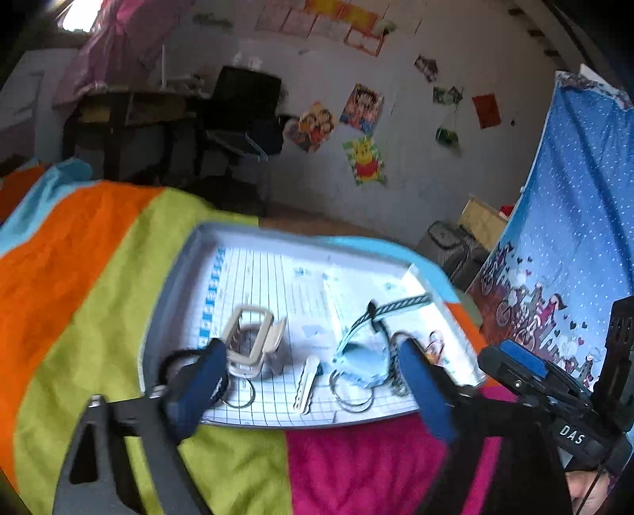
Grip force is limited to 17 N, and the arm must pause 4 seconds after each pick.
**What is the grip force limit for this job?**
17 N

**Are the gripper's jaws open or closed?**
Open

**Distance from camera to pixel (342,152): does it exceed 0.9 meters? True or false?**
true

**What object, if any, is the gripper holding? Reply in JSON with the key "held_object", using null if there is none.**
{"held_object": null}

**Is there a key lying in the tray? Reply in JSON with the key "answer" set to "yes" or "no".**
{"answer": "yes"}

